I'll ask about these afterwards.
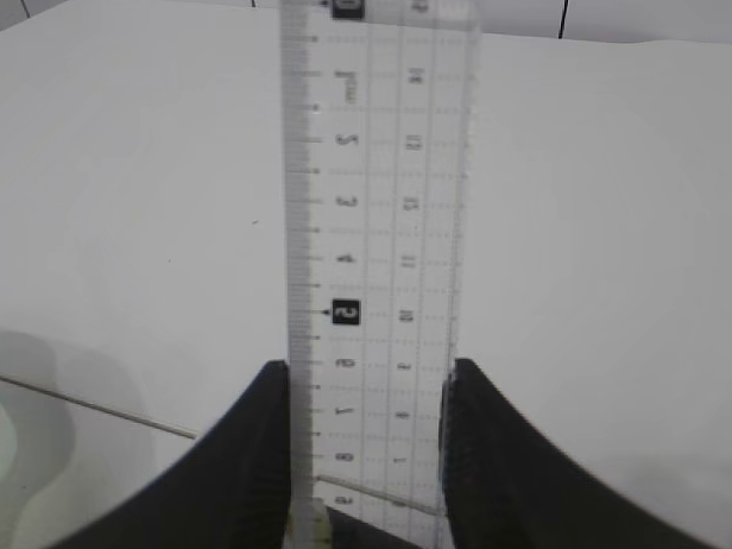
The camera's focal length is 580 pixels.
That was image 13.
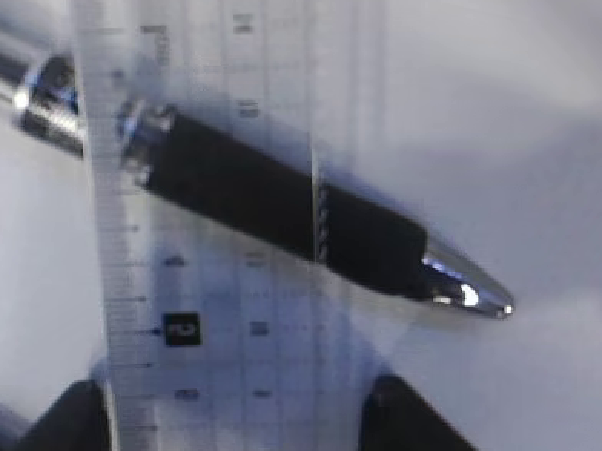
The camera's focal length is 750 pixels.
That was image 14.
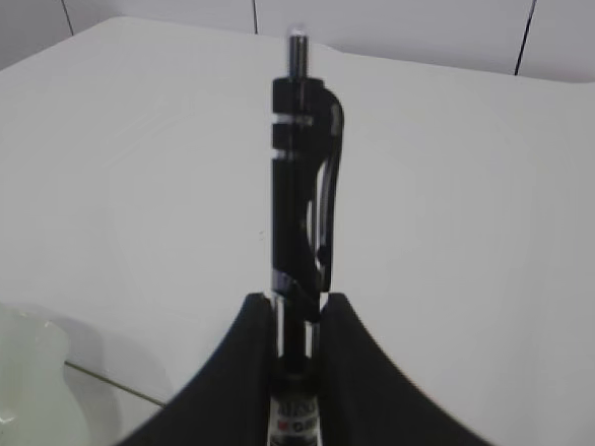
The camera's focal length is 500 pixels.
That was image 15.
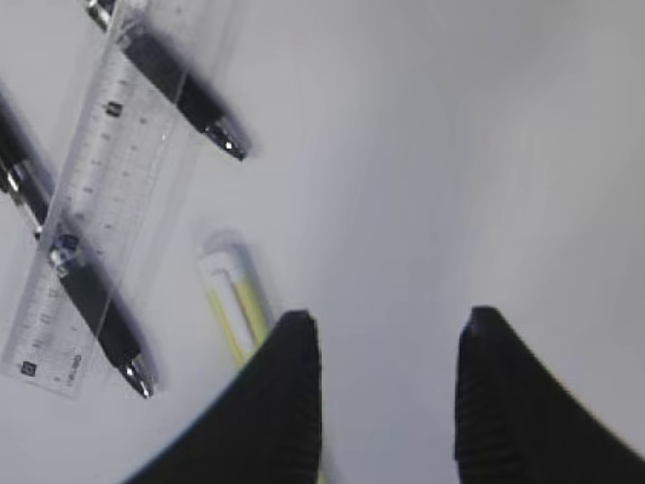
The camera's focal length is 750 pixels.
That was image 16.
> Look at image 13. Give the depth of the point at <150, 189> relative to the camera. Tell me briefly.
Somewhere near 46.8 cm.
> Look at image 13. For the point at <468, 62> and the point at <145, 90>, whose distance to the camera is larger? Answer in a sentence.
The point at <145, 90>, it's more distant.
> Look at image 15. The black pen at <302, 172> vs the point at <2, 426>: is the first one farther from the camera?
no
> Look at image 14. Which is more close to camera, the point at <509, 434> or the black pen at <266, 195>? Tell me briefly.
Should be the black pen at <266, 195>.
